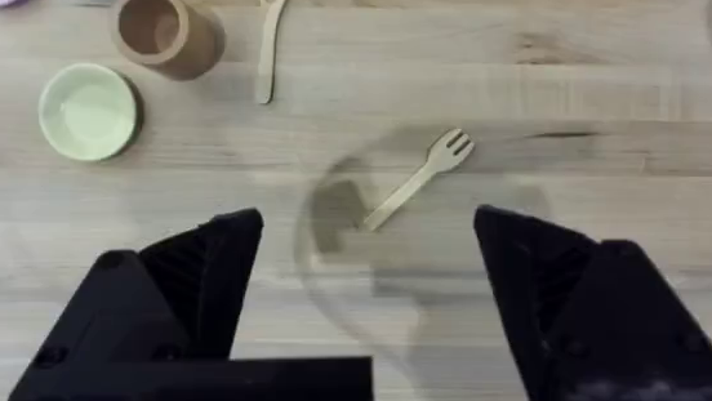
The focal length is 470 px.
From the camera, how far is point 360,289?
0.402 metres

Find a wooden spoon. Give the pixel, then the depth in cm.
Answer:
(270, 30), 38.4 cm

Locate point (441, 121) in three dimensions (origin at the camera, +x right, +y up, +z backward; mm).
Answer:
(71, 66, -389)

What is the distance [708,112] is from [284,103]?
13.87 inches

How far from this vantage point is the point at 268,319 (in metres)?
0.406

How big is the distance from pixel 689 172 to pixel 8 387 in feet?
1.987

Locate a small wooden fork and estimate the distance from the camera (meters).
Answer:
(417,179), 0.393 meters

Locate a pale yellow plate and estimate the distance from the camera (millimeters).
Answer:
[89,111], 393 millimeters

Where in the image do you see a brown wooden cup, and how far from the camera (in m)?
[160,30], 0.367 m

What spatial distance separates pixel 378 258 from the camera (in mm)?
399

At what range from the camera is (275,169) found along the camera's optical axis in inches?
15.60

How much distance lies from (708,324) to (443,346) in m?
0.225

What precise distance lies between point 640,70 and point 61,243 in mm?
507

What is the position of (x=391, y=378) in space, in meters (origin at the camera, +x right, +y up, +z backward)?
(0.030, -0.152, -0.407)

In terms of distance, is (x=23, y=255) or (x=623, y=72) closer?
(x=623, y=72)

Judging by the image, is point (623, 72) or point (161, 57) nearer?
point (161, 57)

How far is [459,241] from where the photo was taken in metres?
0.396

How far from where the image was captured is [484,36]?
0.383m

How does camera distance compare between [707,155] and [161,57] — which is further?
[707,155]

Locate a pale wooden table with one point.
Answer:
[617,75]

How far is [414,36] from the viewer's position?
1.263 ft

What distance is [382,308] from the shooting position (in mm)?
403
